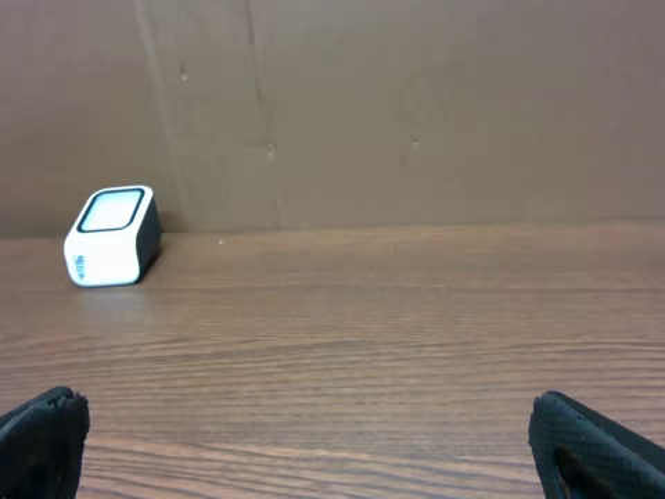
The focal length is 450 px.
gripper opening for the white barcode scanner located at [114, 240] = 0.11 m
